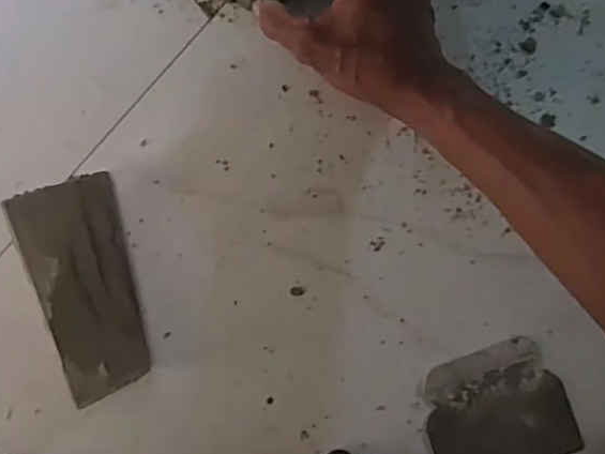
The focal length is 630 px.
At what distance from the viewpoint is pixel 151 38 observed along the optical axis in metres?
0.472

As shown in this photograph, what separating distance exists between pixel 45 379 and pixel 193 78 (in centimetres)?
25.5

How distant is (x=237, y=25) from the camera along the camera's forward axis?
1.541ft

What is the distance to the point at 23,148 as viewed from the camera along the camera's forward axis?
484 mm

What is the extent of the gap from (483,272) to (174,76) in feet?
0.936

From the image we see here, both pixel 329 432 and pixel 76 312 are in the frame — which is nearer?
pixel 76 312

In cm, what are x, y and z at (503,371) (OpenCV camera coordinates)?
(15.6, 10.8, 50.3)

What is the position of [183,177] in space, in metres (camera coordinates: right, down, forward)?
(-0.092, -0.041, 0.488)

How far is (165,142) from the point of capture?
19.05 inches

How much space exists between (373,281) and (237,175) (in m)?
0.134

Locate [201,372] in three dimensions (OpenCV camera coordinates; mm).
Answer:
(-77, 108, 506)

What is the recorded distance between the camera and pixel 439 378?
505mm

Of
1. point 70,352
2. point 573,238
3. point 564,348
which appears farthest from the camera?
point 564,348

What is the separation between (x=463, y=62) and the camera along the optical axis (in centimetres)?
47.3

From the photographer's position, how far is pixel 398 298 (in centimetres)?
49.7

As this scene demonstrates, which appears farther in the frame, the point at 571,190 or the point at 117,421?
the point at 117,421

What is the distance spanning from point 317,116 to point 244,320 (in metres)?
0.168

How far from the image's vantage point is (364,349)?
50.5 cm

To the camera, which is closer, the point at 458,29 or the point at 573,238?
the point at 573,238

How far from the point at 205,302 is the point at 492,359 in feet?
0.742

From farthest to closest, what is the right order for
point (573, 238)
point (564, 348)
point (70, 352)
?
point (564, 348) → point (70, 352) → point (573, 238)

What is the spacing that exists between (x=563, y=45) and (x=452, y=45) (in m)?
0.087

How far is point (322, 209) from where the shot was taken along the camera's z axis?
1.602 ft
